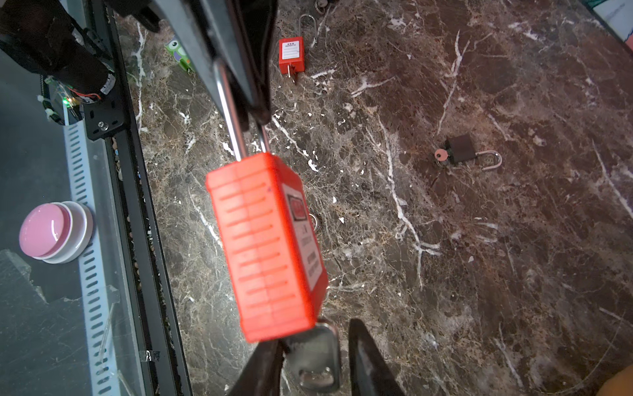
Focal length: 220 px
- the steel shackle at 227,113 fingertip range (inches): 3.3
- the black padlock at 461,154 fingertip range (inches): 11.8
